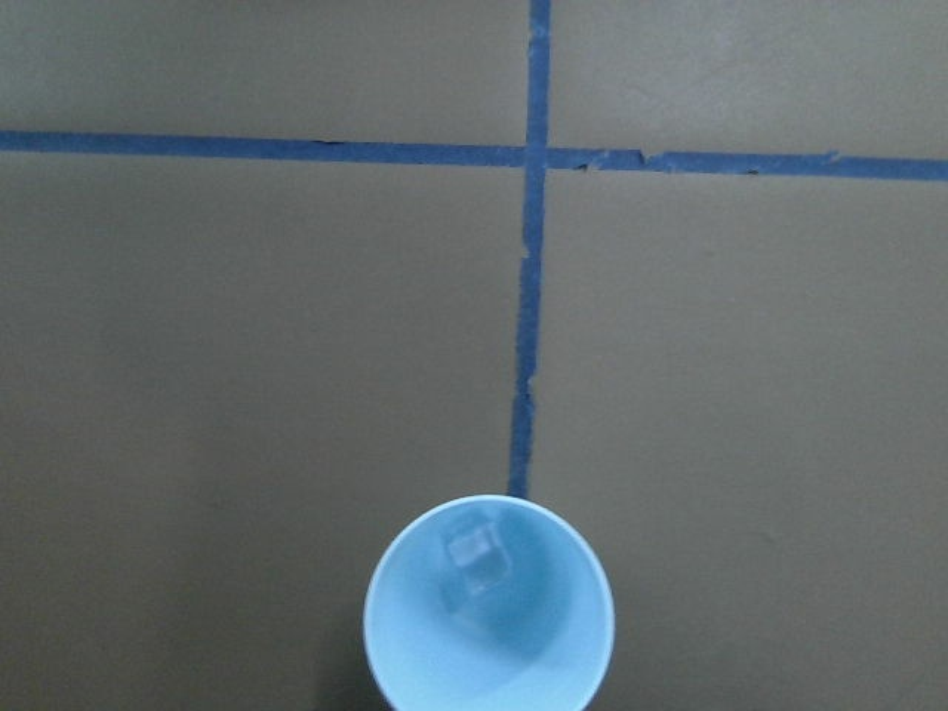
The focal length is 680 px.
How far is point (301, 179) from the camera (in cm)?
31.9
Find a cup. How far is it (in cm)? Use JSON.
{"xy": [489, 618], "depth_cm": 28.5}
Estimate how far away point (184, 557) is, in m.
0.301
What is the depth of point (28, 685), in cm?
29.7
